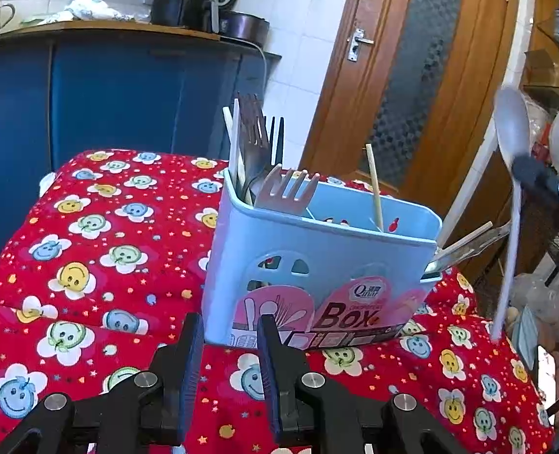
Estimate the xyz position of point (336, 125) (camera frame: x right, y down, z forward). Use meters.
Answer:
(0.307, -0.522, 1.482)

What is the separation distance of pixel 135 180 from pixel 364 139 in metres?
1.342

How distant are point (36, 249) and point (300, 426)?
0.259m

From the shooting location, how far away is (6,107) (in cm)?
34.5

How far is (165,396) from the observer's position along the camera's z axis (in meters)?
0.067

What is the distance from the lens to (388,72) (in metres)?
1.282

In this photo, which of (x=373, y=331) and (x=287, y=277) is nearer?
(x=287, y=277)

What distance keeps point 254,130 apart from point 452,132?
1.507 meters

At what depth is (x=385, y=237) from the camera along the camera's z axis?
17.5cm

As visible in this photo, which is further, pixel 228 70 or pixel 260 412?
pixel 228 70

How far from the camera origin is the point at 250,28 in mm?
1199

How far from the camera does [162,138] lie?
0.887m

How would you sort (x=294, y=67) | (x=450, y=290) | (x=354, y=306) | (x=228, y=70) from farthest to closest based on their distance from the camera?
(x=294, y=67)
(x=228, y=70)
(x=450, y=290)
(x=354, y=306)

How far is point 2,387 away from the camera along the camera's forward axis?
4.10 inches

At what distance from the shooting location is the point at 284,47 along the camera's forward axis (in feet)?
4.572

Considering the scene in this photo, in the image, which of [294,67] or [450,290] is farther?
[294,67]

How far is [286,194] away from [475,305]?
393 mm

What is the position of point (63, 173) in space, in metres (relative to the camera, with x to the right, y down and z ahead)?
(-0.277, -0.075, 0.315)

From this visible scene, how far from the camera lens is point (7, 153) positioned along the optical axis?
387 mm

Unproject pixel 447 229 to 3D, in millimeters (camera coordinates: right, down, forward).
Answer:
(923, 1, 1463)

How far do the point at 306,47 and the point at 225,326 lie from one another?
1551 millimetres

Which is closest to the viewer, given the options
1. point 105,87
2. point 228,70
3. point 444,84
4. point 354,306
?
point 354,306

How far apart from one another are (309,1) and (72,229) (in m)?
1.585
